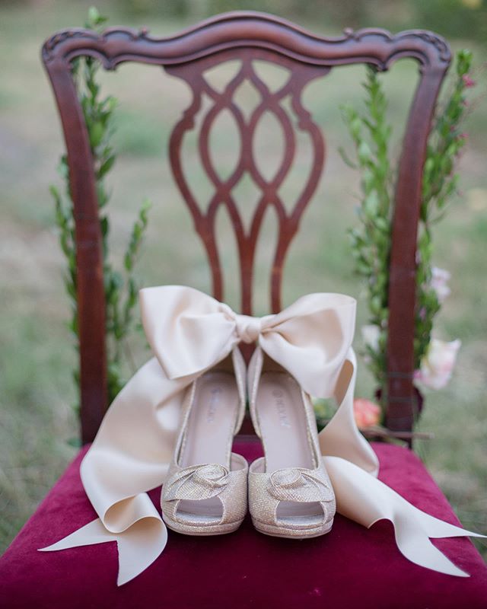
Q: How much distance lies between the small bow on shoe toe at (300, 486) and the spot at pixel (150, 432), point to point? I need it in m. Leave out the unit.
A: 0.209
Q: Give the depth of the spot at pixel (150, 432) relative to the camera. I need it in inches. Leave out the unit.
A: 40.5
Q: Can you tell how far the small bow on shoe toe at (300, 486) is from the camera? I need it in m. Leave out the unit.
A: 0.883
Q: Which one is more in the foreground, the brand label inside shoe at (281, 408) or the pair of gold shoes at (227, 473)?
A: pair of gold shoes
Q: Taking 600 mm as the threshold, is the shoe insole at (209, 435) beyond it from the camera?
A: yep
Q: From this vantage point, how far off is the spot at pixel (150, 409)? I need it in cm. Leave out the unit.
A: 103.0
